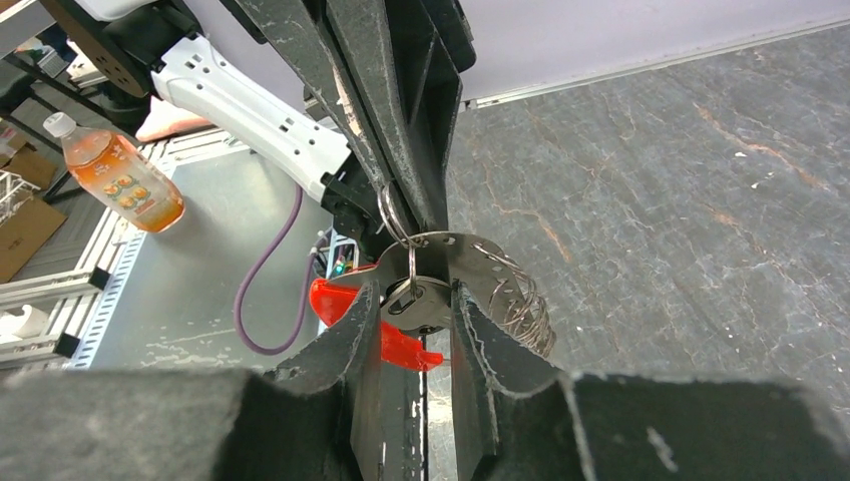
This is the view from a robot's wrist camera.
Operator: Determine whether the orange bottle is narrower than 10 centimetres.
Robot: Yes.
